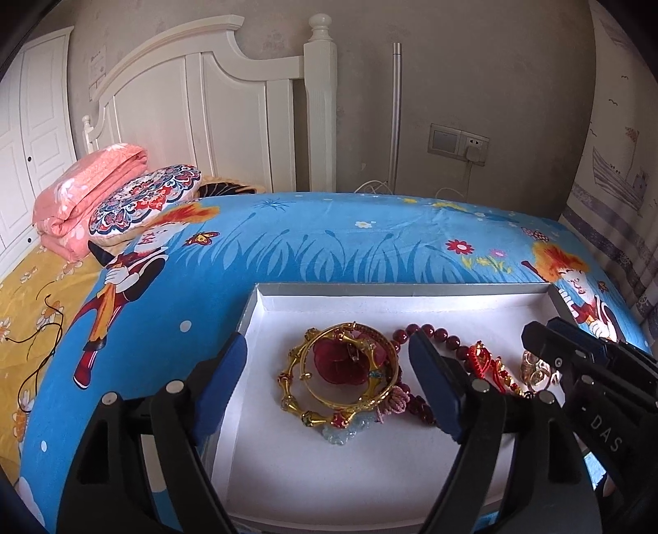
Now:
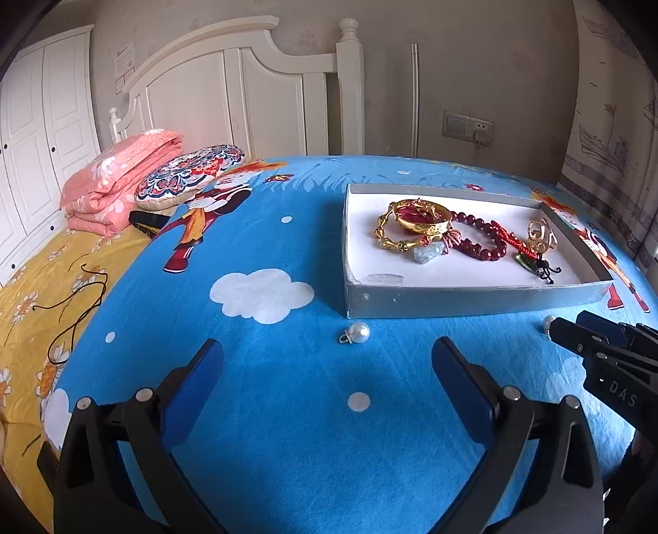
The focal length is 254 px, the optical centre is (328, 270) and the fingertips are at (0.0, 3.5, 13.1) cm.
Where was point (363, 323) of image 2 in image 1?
out of view
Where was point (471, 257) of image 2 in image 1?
[419, 425]
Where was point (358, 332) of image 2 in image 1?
out of view
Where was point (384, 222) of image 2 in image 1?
[295, 363]
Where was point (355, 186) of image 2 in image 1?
[268, 286]
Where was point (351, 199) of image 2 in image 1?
[259, 309]
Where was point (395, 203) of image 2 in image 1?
[314, 331]
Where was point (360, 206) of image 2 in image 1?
[275, 313]
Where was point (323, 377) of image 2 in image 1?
out of view
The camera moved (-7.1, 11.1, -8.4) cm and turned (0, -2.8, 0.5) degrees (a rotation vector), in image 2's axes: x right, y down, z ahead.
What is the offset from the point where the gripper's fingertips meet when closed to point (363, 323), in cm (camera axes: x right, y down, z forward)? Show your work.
In image 1: out of view, so can't triangulate
Depth ≈ 16.0 cm
Right of the camera = (x - centre x) · depth / focal length = (363 - 328) · 16.0 / 254 = 2.2 cm
Down from the camera = (y - centre y) · depth / focal length = (323 - 270) · 16.0 / 254 = 3.3 cm
From the fingertips = (right, down, depth) - fingertips = (2.2, 3.3, 16.0) - (0.0, 3.5, 13.1) = (2.2, -0.2, 2.9) cm
Between the fingers? no
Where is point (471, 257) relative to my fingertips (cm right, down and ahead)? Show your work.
In image 1: (419, 425)
Lens distortion: too large to triangulate
Depth ≈ 21.8 cm
Right of the camera ≈ 13.9 cm
Down from the camera ≈ -1.2 cm
From the fingertips = (right, down, depth) - fingertips = (13.9, -1.2, 21.8) - (0.0, 3.5, 13.1) = (13.9, -4.7, 8.7) cm
Between the fingers? no
